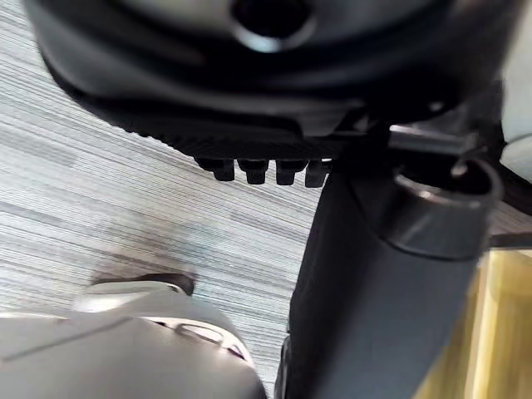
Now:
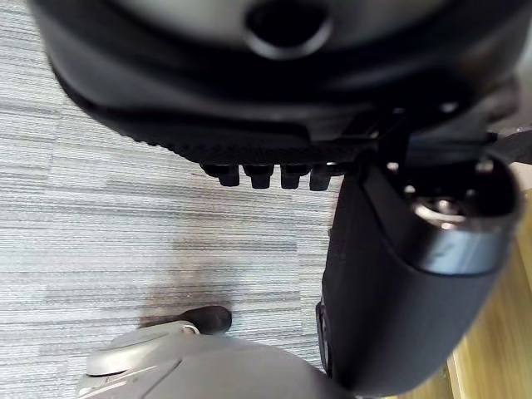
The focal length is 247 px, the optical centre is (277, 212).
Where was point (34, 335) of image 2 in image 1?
[90, 260]
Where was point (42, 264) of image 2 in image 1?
[113, 197]
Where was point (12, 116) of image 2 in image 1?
hidden
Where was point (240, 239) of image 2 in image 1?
[289, 226]
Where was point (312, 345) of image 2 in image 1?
hidden
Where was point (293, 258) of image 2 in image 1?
hidden
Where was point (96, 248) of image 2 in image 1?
[163, 197]
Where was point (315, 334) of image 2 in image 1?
hidden
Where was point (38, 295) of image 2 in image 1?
[102, 225]
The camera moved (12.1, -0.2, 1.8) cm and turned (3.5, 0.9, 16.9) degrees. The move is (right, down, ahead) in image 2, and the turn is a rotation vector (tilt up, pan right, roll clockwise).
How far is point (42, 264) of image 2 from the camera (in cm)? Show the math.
Same point in image 1: (113, 197)
Lens distortion: small
With the camera's turn undone = (113, 197) rotated by (-3.5, -0.9, -16.9) degrees = (112, 261)
Shift in x = 112 - 42 = 70 px
Pixels from centre = 112 - 277 = -165 px
Depth = (focal length * move right - pixels from centre * move ahead) / shift = (247 * 12.1 - (-165) * 1.8) / 70 = (2988.7 - (-297)) / 70 = 3285.7 / 70 = 46.9 cm
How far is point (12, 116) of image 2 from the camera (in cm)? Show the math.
Same point in image 1: hidden, so can't triangulate
Depth by eye ~ 49.2 cm
